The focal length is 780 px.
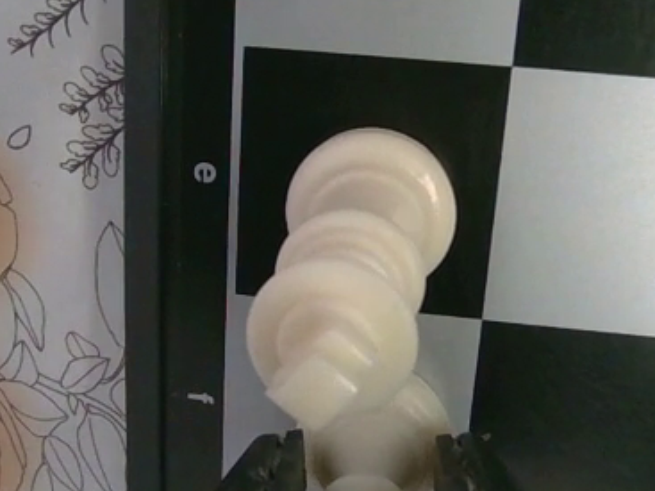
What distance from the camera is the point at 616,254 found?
93 millimetres

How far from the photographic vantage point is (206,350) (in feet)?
0.343

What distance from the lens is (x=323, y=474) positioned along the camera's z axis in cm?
9.8

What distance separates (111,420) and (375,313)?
7.3 cm

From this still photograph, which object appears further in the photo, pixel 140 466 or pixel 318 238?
pixel 140 466

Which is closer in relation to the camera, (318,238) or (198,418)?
(318,238)

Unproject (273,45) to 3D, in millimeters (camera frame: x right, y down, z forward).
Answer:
(-6, -24, 91)

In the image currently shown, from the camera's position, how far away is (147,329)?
10.4 cm

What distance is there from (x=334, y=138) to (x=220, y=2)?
0.021 meters

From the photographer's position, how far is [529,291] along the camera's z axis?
0.096 metres

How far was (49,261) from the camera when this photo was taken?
0.122 m

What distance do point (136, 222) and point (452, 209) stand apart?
40 millimetres

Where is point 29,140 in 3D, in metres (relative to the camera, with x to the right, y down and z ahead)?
(-0.045, -0.016, 0.117)

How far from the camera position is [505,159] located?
0.300ft

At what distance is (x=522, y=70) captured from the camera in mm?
88

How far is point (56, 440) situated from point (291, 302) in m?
0.077

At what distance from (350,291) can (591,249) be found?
0.037 m

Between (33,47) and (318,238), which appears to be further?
(33,47)

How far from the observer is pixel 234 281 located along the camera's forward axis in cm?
10.1

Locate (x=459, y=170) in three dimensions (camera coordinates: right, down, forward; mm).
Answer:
(16, -9, 93)
